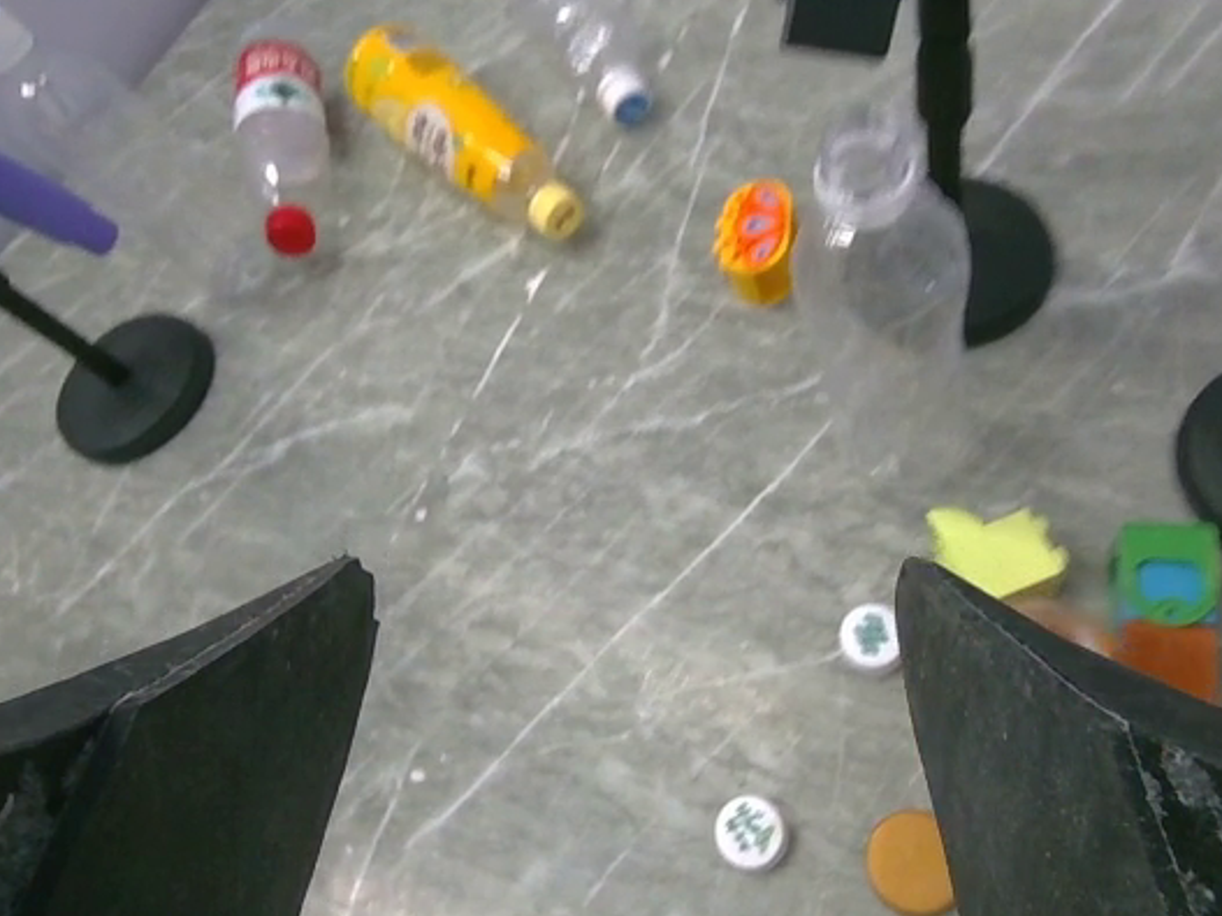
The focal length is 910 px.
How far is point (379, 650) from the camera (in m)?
0.481
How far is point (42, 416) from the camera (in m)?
0.641
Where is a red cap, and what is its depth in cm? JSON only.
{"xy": [291, 233], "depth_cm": 59.7}
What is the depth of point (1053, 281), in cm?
47.0
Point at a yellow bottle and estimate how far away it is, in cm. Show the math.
Location: (434, 112)
Edges: (436, 168), (494, 105)
Apparent span = sqrt((494 - 436)^2 + (168 - 105)^2) = 86 px
Physical span: about 5.4 cm
Distance = focal length * physical span / apparent span = 910 * 5.4 / 86 = 57.1 cm
